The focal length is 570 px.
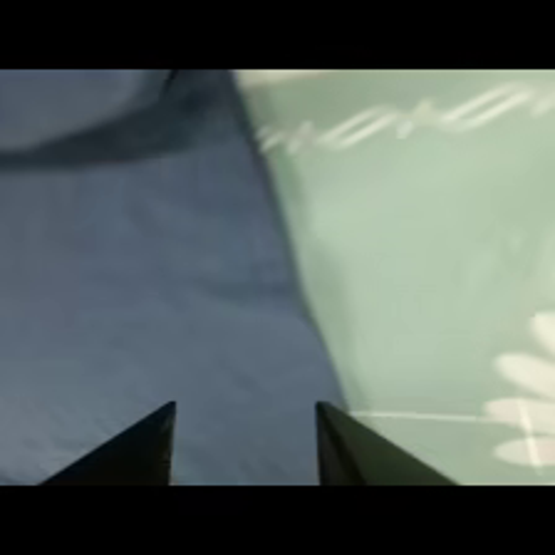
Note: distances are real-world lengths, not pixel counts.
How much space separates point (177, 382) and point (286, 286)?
8.8cm

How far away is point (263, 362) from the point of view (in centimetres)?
25.0

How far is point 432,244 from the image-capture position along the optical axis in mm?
190

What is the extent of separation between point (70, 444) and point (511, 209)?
280 mm

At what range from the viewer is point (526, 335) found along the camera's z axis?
0.19 m

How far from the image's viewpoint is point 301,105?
0.18 meters

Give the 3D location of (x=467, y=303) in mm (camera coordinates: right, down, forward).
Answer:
(78, -2, 196)

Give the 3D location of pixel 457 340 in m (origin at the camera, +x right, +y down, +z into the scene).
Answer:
(0.078, 0.012, 0.206)

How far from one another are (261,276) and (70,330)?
117 mm

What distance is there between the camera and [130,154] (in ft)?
0.71

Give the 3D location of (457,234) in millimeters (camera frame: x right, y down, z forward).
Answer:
(70, -24, 185)

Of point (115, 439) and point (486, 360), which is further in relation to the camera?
point (486, 360)

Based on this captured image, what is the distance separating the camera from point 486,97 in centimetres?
16.0

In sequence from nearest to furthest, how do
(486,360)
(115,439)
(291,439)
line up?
(115,439), (486,360), (291,439)

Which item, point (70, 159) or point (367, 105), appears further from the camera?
point (70, 159)

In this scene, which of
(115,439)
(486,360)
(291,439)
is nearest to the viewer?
(115,439)

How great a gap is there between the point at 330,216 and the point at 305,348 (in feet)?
0.20

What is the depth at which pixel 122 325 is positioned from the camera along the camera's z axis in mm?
272

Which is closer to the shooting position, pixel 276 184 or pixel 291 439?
pixel 276 184

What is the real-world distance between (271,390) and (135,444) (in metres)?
0.11

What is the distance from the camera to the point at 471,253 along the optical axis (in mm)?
186

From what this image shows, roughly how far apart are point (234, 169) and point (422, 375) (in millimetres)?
106

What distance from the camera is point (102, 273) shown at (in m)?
0.26
